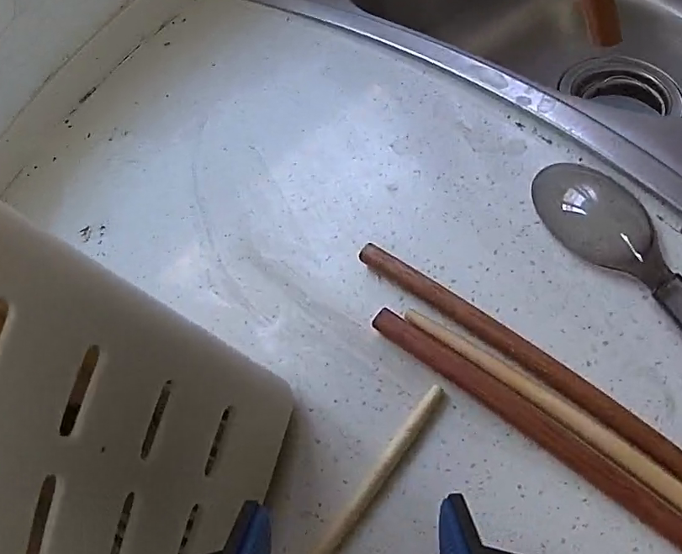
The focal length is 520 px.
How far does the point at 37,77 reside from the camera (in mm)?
363

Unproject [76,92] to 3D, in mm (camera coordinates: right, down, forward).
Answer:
(-222, -170, 384)

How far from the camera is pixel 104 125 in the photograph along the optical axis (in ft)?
1.114

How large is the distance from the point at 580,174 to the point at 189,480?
0.517ft

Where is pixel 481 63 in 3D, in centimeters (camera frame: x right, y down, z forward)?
(5.8, -9.5, 20.6)

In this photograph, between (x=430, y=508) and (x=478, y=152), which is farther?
(x=478, y=152)

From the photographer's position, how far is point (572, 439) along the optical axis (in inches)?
4.87

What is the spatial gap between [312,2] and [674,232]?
0.247m

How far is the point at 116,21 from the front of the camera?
1.212 ft

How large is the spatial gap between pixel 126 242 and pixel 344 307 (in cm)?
13.8

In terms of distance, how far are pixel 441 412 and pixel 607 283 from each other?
0.066 meters

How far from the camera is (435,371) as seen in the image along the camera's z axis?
0.502 ft

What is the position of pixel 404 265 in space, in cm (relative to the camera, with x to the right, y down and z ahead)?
(2.1, -0.4, 17.2)

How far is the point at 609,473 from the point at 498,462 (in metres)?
0.032

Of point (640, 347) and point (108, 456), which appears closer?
point (108, 456)

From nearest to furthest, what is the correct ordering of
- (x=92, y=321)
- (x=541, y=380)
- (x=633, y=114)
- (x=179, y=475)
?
(x=92, y=321), (x=179, y=475), (x=541, y=380), (x=633, y=114)

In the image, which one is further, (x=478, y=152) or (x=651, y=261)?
(x=478, y=152)

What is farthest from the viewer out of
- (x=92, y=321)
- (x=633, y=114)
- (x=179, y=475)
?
(x=633, y=114)

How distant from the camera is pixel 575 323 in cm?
14.3

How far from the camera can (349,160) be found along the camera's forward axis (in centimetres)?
21.2

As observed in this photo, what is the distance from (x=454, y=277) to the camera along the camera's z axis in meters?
0.167

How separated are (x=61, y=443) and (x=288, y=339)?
0.101 meters

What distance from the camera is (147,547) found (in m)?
0.107
